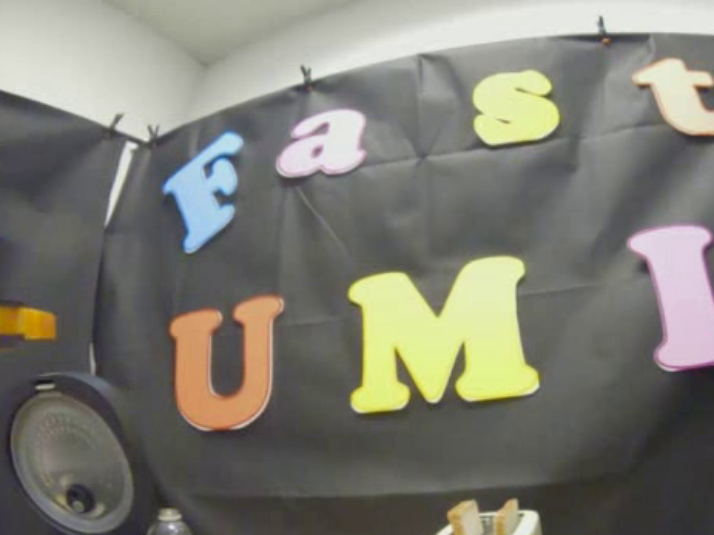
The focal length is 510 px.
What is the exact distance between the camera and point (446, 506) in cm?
79.7

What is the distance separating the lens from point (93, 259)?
4.312 ft

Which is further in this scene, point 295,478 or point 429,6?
point 429,6

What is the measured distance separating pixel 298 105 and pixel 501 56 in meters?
0.557

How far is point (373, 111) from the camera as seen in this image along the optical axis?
1.236 m

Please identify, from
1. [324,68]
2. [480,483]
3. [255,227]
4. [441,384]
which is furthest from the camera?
[324,68]

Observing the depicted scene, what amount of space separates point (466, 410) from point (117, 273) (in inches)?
41.10

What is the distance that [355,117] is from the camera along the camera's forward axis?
4.105 ft

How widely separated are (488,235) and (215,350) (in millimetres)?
669

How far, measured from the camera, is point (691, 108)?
2.998 feet

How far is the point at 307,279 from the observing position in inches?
43.36

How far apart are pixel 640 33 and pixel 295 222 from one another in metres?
1.060

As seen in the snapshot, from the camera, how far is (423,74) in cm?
123.1

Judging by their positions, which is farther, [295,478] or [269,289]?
[269,289]

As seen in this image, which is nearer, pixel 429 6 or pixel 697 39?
pixel 697 39

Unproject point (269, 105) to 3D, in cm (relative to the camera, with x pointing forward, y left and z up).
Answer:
(139.4, 28.3, 54.6)

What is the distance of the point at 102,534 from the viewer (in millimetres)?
491

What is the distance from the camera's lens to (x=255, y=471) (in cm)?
96.3

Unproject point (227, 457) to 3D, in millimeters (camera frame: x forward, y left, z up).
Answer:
(998, 305, -442)

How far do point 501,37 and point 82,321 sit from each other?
1.399 metres

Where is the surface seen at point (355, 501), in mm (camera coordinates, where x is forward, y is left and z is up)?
(861, 23, -500)

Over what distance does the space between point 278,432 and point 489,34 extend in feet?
4.183

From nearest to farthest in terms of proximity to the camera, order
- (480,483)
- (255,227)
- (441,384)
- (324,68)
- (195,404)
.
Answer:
(480,483), (441,384), (195,404), (255,227), (324,68)
